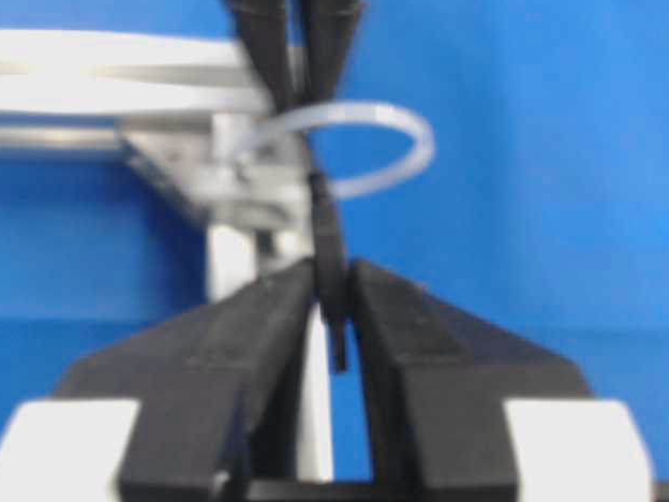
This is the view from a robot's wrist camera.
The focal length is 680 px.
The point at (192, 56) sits 21.3cm from the camera.
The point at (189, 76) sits 21.2cm from the camera.
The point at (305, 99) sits 16.7cm from the camera.
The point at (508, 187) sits 24.4cm from the camera.
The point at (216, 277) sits 18.2cm from the camera.
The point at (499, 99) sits 26.1cm from the camera.
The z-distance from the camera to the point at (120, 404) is 6.9cm.
